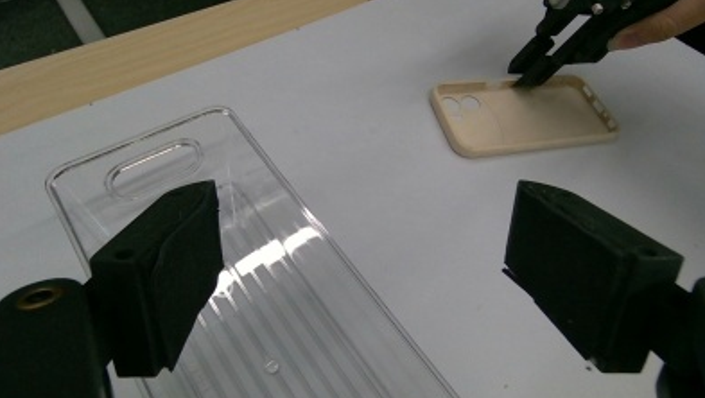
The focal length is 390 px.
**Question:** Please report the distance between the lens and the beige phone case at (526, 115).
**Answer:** The estimated depth of the beige phone case at (526, 115) from the camera is 0.369 metres.

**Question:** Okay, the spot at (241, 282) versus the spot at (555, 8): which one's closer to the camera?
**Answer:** Between the spot at (241, 282) and the spot at (555, 8), the one more in the foreground is the spot at (241, 282).

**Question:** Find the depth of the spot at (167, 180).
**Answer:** The distance between the lens and the spot at (167, 180) is 0.273 metres.

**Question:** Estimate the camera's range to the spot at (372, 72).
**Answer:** The range from the camera to the spot at (372, 72) is 0.367 metres.

